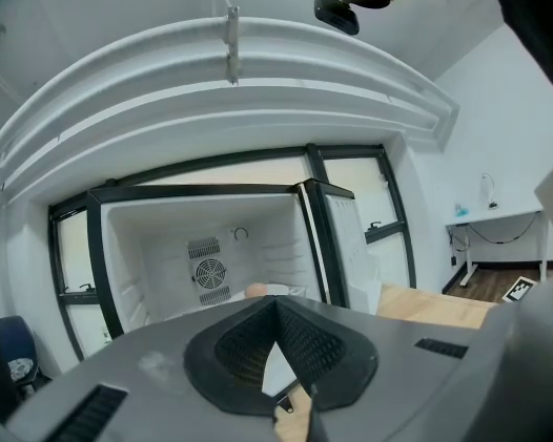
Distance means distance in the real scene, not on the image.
The point at (270, 146) and the point at (161, 205) sit about 1.123 m from each other.
From the viewpoint of this photo, the point at (218, 171) is 1.126 m away.
The nearer to the camera, of the point at (145, 153) and the point at (344, 203), is the point at (344, 203).
Comparing how far the point at (272, 215) and the point at (270, 146) are from the camera, the farther is the point at (270, 146).
The real-world distance between the point at (182, 291) and the point at (145, 153) is approximately 0.980 m.
